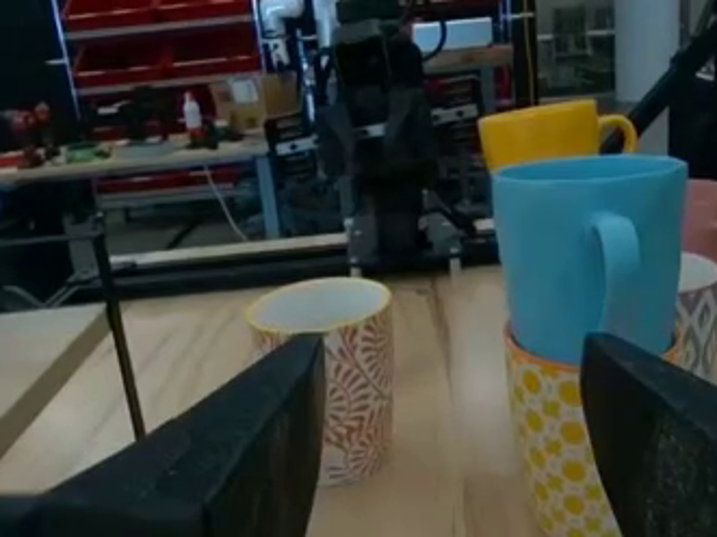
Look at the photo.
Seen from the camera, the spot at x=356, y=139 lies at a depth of 60.7 cm.
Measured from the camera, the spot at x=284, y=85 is 334.7 cm away.
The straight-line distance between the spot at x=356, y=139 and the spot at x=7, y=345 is 36.8 cm.
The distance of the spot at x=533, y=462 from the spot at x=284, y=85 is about 317.7 cm.
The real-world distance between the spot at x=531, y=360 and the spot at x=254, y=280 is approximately 51.6 cm.
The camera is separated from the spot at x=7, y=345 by 30.0 cm.
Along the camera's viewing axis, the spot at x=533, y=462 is 35.4 cm out.
